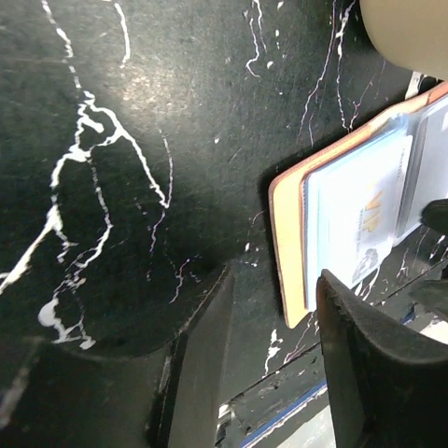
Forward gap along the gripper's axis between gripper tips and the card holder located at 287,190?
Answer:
0.021 metres.
